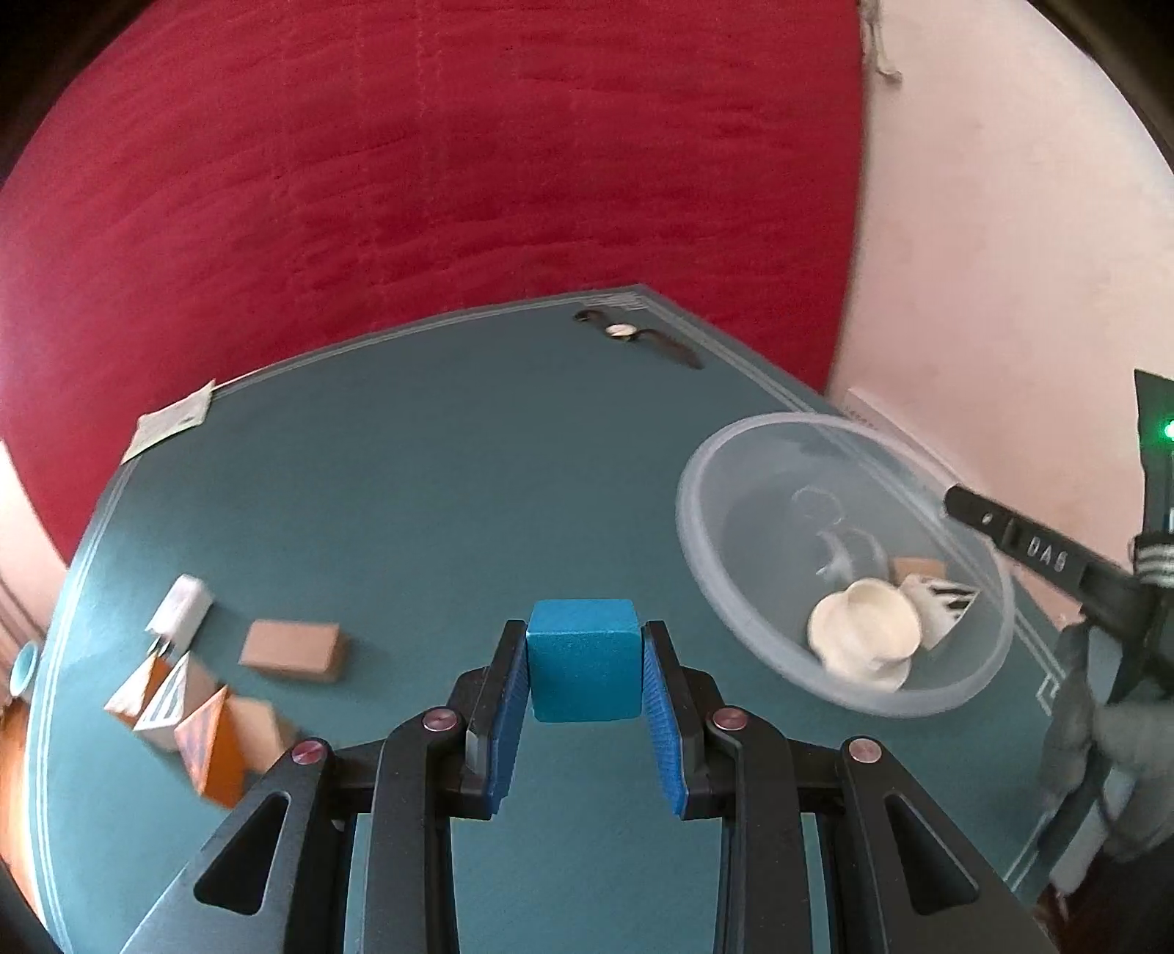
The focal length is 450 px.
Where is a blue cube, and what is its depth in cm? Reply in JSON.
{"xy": [580, 643], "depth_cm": 11.5}
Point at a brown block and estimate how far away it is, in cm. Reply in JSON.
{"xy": [299, 650], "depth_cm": 18.5}
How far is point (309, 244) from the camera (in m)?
0.408
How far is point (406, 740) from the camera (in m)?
0.070
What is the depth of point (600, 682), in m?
0.117
